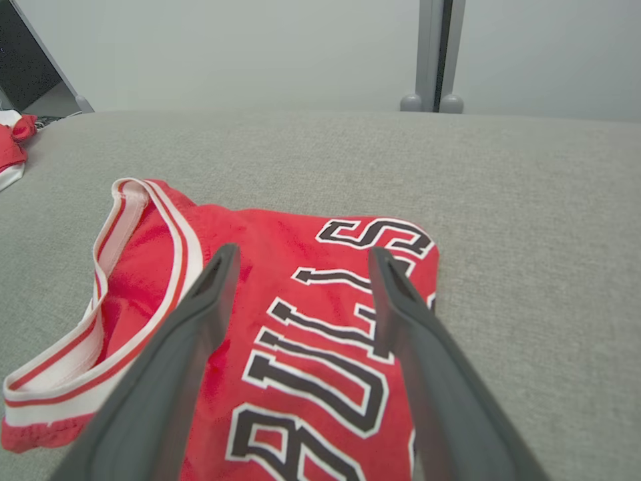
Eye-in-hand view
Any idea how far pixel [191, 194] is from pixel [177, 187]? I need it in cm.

Somewhere around 2.3 centimeters.

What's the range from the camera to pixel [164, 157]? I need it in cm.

Somewhere near 34.5 centimeters.

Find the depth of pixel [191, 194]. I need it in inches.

About 11.4 inches.

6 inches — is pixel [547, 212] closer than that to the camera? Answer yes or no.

no

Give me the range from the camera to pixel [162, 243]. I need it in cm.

That's 20.4 centimeters.

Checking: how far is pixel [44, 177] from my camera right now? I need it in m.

0.367 meters or so.

